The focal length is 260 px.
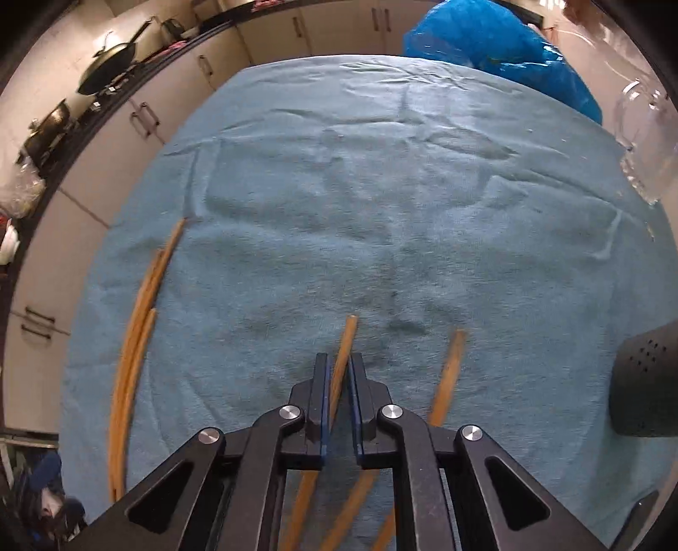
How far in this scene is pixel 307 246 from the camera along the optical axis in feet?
0.506

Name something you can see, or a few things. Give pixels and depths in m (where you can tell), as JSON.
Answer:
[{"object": "blue towel", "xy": [382, 212], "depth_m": 0.155}, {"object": "table", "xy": [382, 191], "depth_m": 0.160}, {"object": "dark holder", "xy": [644, 382]}]

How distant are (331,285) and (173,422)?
0.136m

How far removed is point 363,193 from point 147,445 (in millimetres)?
234

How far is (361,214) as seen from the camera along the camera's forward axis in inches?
6.16

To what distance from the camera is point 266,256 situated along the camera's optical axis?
0.157 meters

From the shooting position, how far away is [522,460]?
0.092 metres

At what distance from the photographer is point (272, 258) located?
15.6 cm

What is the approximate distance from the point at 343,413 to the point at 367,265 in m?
0.081

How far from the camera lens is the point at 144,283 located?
0.540ft

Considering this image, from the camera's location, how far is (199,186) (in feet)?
0.638

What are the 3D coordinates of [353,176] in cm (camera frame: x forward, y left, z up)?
(16.9, -1.3, 8.2)

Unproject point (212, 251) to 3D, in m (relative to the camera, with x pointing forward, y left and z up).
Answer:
(0.166, 0.084, 0.029)

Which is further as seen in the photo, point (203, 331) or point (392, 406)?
point (203, 331)

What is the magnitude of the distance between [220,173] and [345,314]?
0.552ft

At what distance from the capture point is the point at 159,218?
0.192 m

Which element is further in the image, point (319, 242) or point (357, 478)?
point (319, 242)

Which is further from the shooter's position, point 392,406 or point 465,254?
point 465,254
